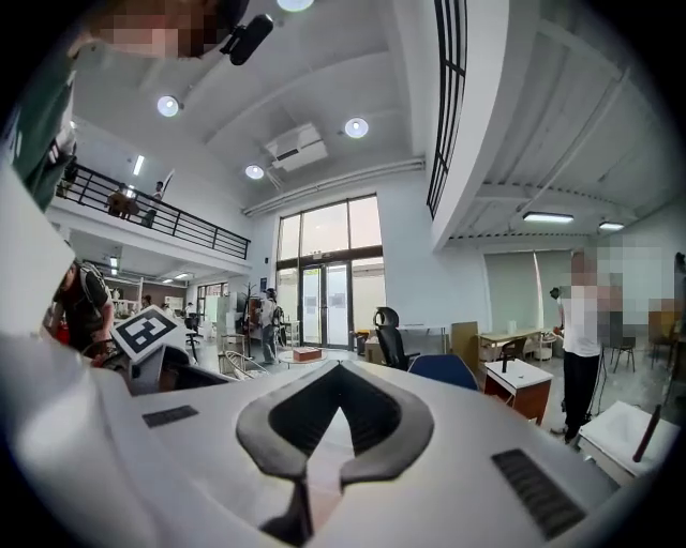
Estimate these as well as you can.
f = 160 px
How far does the camera sit from the spot at pixel (228, 264) in feet? No need to be exact.

14 feet.

the depth at the spot at pixel (377, 288) in feet? No need to be exact.

13 feet.

How far does the spot at pixel (428, 358) lie from the point of view of this shot in feet? No need to be exact.

3 feet.

Is the spot at pixel (472, 222) further away from the camera than the spot at pixel (224, 207)? (yes/no)

No.

